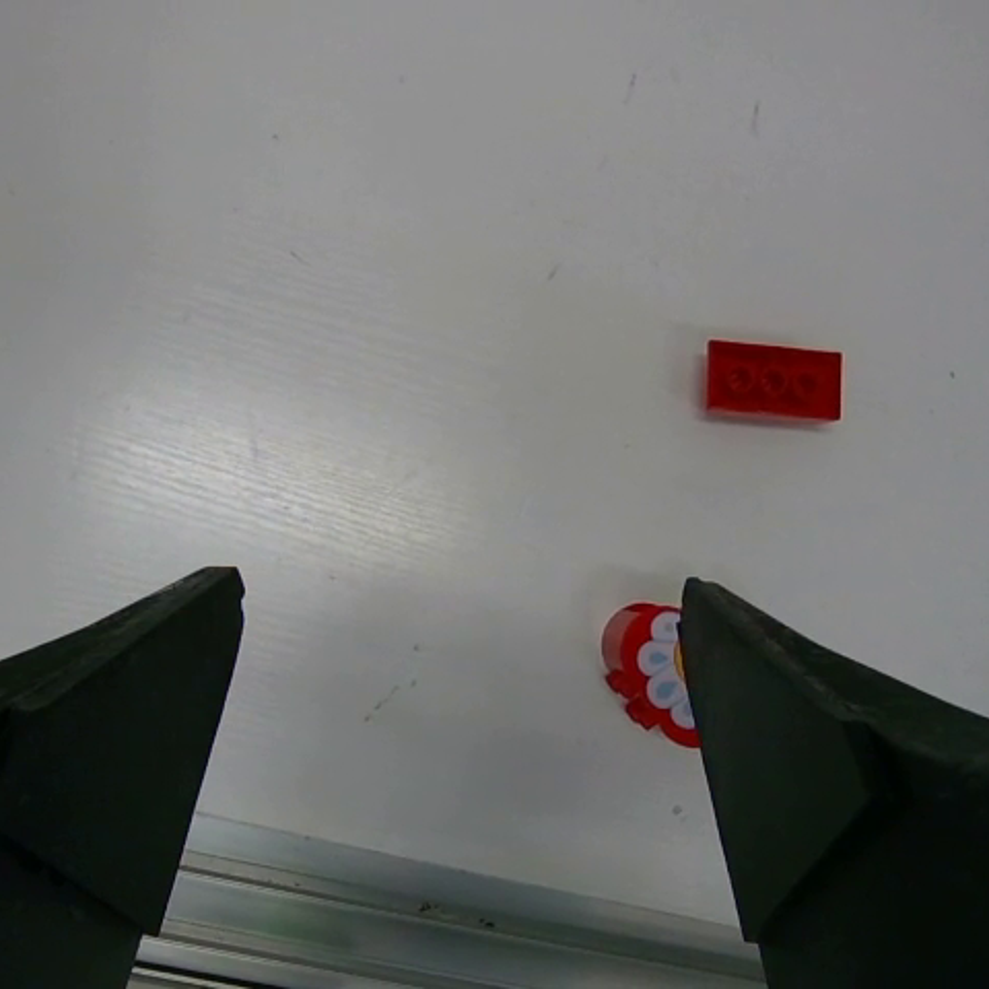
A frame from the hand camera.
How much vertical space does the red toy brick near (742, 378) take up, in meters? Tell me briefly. The red toy brick near (742, 378) rises 0.021 m from the table.
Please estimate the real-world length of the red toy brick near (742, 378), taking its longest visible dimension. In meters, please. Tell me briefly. Lengthwise, the red toy brick near (742, 378) comes in at around 0.063 m.
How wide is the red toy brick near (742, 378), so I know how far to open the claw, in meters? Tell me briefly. The red toy brick near (742, 378) is approximately 0.034 m in width.
